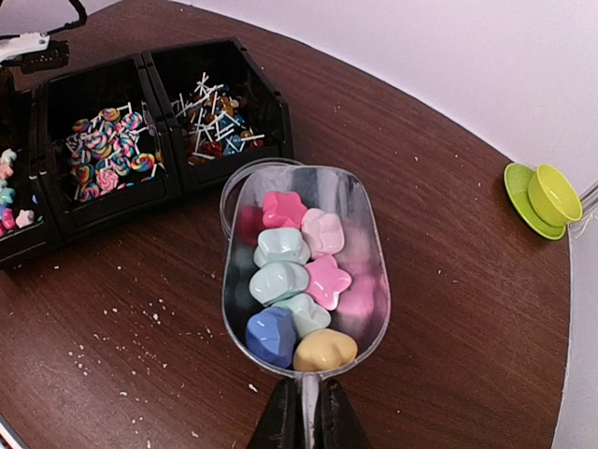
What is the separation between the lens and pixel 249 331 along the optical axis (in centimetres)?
9.9

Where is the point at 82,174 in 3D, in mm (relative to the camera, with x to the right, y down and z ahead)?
(-228, -49, 270)

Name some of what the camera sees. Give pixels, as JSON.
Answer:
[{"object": "small stemmed glass", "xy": [245, 192]}, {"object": "clear scoop", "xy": [304, 267]}]

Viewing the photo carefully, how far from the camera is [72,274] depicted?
0.249m

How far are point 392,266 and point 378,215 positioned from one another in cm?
6.3

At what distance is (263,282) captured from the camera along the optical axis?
113mm

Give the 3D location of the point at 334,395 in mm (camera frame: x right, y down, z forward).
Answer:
(9, 47, 78)

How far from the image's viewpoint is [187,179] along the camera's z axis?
27.6cm

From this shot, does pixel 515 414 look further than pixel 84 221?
Yes

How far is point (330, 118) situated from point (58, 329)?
418mm

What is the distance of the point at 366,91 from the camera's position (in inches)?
19.43

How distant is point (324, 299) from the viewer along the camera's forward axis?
0.116 m

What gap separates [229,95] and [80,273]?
274 millimetres

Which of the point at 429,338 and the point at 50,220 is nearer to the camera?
the point at 50,220

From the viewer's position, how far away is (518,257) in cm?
37.2

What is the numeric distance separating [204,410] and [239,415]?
0.029 m

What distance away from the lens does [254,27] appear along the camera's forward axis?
0.551 meters

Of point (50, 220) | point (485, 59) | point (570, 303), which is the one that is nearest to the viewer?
point (50, 220)
